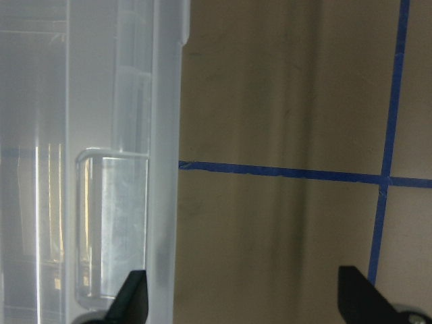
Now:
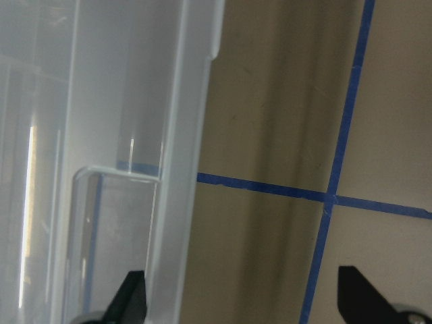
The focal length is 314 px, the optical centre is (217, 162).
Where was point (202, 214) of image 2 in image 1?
[264, 205]
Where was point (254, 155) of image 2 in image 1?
[309, 146]
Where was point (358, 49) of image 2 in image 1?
[399, 38]
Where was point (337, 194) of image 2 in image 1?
[390, 175]
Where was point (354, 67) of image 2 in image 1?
[396, 54]
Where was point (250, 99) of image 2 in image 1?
[302, 94]
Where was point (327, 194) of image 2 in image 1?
[381, 176]
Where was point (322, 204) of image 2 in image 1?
[378, 186]
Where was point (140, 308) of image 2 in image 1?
on the gripper
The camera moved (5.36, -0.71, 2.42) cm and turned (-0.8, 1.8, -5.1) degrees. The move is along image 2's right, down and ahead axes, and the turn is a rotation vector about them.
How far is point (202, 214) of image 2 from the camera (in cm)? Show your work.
Same point in image 1: (264, 205)
Lens distortion: small
With the camera's turn undone = (264, 205) rotated by (0.8, -1.8, 5.1) degrees = (250, 204)
Disparity in x = 250 − 202 = 48 px
Pixels from centre = 250 − 217 = 33 px
Depth = (focal length × move right − pixels from centre × move ahead) ÷ disparity = (314 × 5.36 − 33 × 2.42) ÷ 48 = (1683.04 − 79.86) ÷ 48 = 1603.18 ÷ 48 = 33.4 cm
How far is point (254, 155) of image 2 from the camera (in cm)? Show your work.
Same point in image 1: (309, 146)
Lens distortion: small
With the camera's turn undone = (309, 146) rotated by (0.8, -1.8, 5.1) degrees = (300, 150)
Disparity in x = 300 − 254 = 46 px
Pixels from centre = 300 − 217 = 83 px
Depth = (focal length × move right − pixels from centre × move ahead) ÷ disparity = (314 × 5.36 − 83 × 2.42) ÷ 46 = (1683.04 − 200.86) ÷ 46 = 1482.18 ÷ 46 = 32.2 cm
